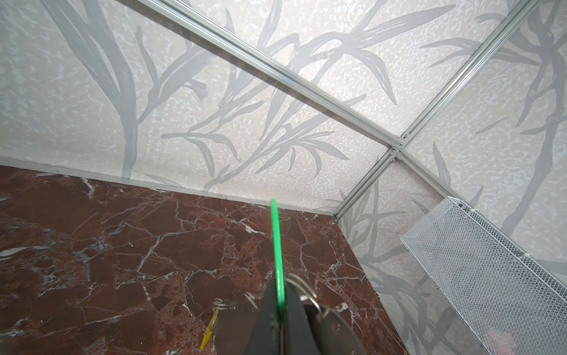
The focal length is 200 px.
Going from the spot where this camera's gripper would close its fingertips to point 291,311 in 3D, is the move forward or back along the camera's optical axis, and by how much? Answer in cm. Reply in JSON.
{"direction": "back", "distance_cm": 2.2}

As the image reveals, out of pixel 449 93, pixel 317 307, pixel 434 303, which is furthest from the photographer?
pixel 449 93

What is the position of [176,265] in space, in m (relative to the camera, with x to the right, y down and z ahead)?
(-0.225, 0.175, 0.422)

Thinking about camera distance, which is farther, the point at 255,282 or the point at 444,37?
the point at 444,37

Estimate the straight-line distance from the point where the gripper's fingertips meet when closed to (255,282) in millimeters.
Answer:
440

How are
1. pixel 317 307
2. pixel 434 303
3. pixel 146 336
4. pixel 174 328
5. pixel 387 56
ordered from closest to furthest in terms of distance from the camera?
pixel 317 307
pixel 146 336
pixel 174 328
pixel 387 56
pixel 434 303

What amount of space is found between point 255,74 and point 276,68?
0.061 m

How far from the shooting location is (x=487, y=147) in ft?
1.889

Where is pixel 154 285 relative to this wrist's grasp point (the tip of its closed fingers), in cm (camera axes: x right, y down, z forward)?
(-24.4, 14.1, 28.4)

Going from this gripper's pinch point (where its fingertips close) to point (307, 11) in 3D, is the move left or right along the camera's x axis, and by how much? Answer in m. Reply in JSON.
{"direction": "right", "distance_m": 0.055}

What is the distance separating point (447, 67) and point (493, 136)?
0.234 m

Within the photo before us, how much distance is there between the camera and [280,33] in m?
0.435

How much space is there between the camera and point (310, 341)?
0.198ft

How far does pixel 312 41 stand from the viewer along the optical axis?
0.465 m

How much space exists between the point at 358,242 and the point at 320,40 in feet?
2.350

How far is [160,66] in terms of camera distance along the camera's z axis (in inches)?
15.98

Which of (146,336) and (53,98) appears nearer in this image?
(146,336)

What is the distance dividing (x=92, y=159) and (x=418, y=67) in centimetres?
90.8

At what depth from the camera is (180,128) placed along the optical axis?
19.53 inches

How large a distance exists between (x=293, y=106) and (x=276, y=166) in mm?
199

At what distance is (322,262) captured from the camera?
65.2cm

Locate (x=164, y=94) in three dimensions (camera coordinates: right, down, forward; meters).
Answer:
(-0.262, -0.169, 0.440)

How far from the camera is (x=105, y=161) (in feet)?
1.599

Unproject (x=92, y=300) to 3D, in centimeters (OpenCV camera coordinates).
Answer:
(-30.9, 18.7, 32.2)

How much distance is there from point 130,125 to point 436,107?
91.4 cm

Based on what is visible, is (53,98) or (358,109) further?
(358,109)

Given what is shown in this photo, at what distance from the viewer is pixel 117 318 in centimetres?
32.2
